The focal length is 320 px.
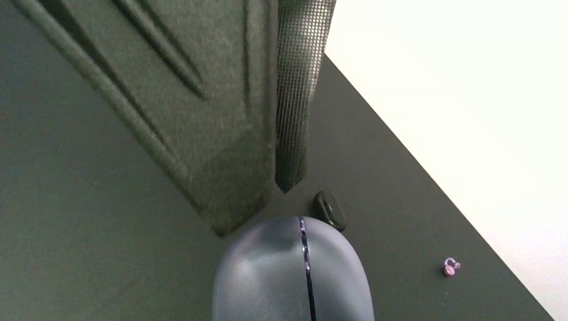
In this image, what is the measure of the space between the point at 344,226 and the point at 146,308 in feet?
0.879

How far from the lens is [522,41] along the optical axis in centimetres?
51.5

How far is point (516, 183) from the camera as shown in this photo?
0.562m

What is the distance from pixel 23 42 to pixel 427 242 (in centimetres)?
67.4

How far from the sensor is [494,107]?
56.4cm

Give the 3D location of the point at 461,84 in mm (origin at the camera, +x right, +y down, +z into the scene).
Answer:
(339, -146, 597)

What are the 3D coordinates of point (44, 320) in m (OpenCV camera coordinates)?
(-0.202, 0.135, 0.264)

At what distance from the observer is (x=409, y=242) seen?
509 millimetres

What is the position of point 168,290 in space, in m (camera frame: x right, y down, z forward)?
(-0.117, 0.133, 0.318)

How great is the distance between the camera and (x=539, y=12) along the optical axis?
19.37 inches

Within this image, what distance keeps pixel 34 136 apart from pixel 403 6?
670 millimetres

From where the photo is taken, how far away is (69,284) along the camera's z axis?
286 mm

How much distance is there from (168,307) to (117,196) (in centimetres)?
13.6

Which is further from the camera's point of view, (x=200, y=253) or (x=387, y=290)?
(x=387, y=290)

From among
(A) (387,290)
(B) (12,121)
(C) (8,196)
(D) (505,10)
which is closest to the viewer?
(C) (8,196)

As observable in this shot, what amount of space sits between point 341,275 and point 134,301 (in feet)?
0.932

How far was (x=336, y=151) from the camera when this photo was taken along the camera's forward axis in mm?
571

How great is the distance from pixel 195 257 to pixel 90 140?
192mm

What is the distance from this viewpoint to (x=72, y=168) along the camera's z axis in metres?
0.351

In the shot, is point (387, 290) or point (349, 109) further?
point (349, 109)

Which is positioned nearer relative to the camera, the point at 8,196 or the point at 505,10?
the point at 8,196

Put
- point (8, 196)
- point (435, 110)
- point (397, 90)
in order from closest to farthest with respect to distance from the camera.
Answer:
point (8, 196), point (435, 110), point (397, 90)

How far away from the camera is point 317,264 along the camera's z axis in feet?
0.285
